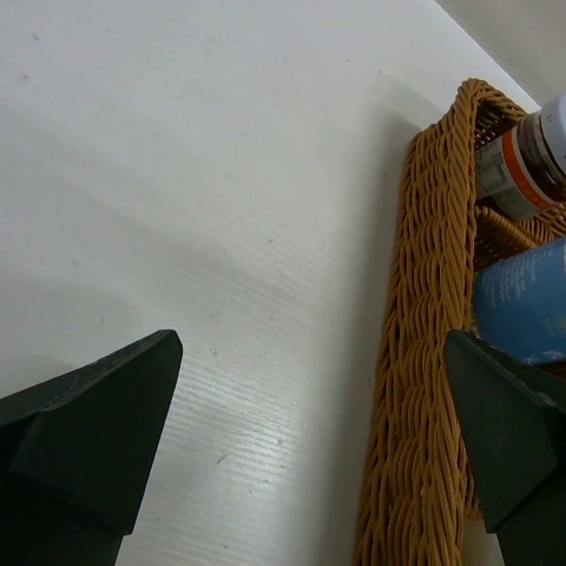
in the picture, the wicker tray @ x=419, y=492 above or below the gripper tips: below
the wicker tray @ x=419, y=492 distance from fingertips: 0.091 m
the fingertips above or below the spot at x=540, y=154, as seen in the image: below
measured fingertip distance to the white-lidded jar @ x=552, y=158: 0.206 m
